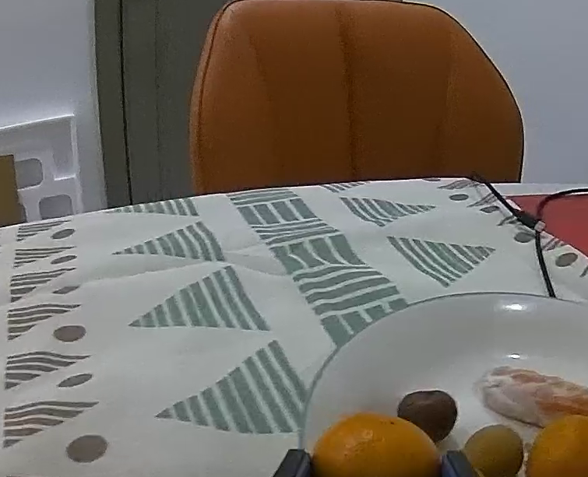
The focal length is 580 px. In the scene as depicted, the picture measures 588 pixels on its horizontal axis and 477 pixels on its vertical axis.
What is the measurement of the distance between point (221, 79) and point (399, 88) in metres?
0.262

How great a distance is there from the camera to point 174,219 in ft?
1.453

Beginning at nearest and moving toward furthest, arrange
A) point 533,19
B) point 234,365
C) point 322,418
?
1. point 322,418
2. point 234,365
3. point 533,19

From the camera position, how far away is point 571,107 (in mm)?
1052

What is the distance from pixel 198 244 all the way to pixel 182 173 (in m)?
1.336

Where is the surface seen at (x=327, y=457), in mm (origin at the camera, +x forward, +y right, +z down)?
(136, 8, 54)

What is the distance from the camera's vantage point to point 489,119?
76.8 centimetres

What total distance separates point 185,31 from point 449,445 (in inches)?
58.96

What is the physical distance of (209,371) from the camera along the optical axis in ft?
0.922

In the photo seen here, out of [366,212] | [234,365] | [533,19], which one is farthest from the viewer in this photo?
[533,19]

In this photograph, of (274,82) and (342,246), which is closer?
(342,246)

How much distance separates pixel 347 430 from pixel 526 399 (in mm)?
135

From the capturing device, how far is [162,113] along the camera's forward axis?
160.0 centimetres

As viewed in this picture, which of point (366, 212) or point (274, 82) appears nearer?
point (366, 212)

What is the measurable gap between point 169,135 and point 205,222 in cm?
126.1

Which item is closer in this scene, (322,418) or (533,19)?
(322,418)

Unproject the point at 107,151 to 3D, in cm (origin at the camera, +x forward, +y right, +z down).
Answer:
(159.0, -53.5, -25.8)

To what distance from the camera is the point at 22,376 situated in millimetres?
274

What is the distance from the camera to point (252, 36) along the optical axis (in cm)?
68.1

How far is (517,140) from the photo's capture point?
2.542ft

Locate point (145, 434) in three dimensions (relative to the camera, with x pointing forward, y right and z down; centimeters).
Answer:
(24.1, -6.8, 8.4)

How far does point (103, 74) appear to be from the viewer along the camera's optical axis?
1501 millimetres

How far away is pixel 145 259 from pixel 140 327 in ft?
0.246
